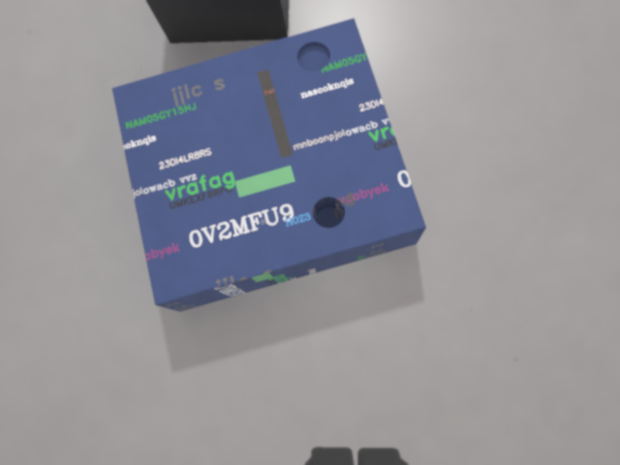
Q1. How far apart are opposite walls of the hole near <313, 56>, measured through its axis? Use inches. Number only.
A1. 0.6

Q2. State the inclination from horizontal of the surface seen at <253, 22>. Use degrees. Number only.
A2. 90

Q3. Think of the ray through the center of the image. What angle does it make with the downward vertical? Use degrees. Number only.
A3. 14

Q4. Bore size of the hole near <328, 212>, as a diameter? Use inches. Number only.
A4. 0.6

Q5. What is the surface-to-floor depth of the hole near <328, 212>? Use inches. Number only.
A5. 0.7

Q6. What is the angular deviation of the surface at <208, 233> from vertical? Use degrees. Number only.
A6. 90

